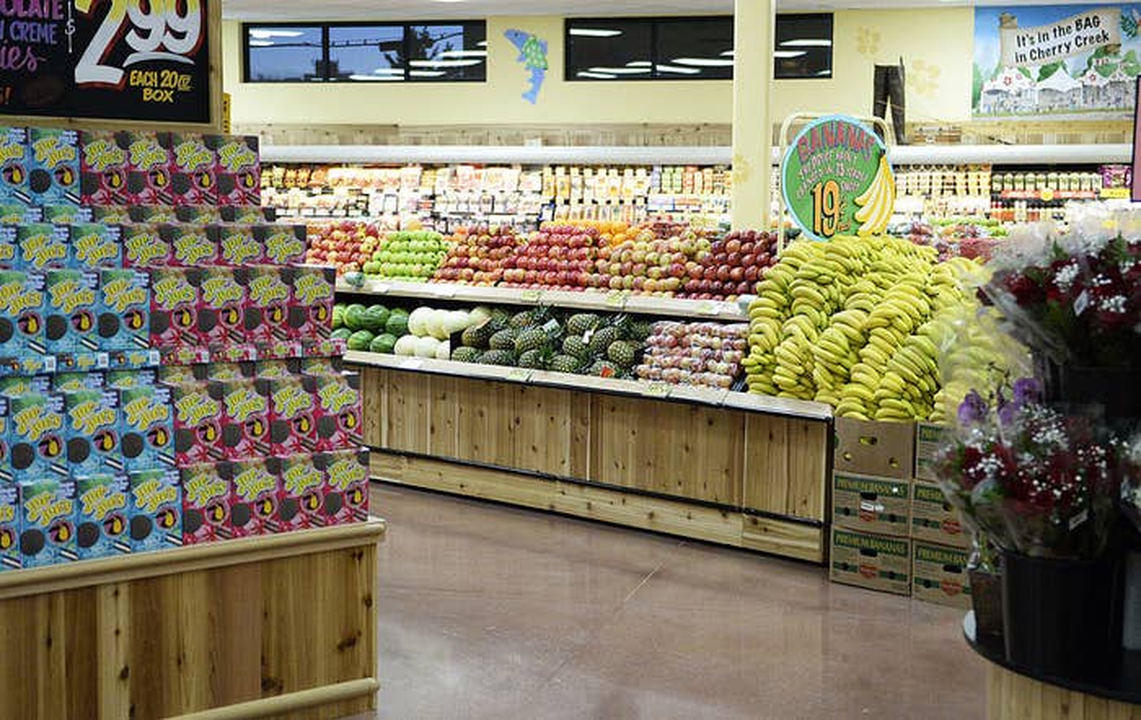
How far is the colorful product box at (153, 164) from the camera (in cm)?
423.0
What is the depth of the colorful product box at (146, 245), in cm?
411.3
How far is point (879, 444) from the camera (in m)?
5.85
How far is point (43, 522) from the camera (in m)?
3.82
